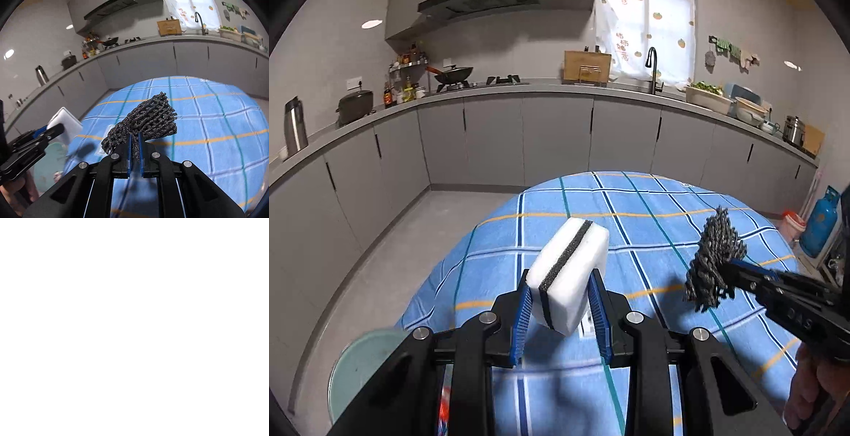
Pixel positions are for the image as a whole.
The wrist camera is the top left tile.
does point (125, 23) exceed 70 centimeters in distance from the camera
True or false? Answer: True
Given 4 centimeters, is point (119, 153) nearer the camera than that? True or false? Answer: False
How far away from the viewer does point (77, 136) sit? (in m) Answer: About 0.278 meters
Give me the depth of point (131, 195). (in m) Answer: About 0.134 meters
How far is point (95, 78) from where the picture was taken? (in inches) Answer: About 62.7 inches
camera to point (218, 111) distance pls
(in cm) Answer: About 21.0 centimeters
